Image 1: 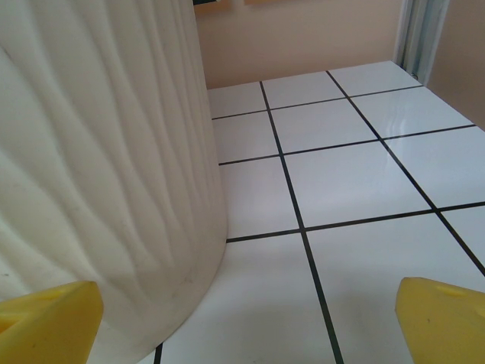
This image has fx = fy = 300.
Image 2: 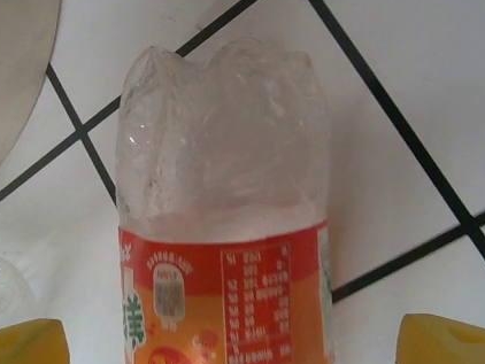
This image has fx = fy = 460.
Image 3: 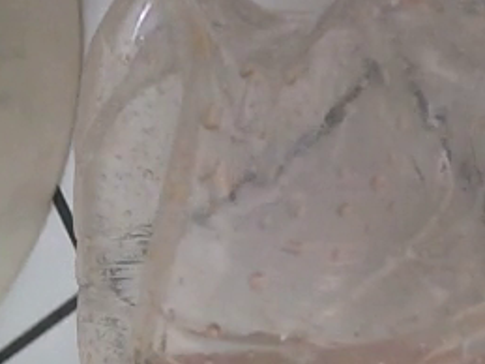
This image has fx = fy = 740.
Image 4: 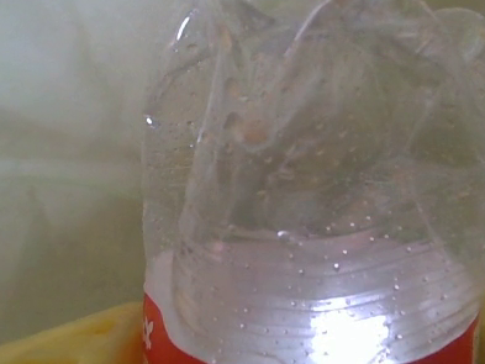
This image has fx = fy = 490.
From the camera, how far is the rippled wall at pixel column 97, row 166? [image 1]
103 mm
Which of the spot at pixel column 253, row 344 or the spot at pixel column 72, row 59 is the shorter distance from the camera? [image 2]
The spot at pixel column 253, row 344
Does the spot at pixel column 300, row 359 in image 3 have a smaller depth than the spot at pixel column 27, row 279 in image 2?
Yes
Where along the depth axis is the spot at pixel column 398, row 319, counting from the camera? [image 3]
78 mm
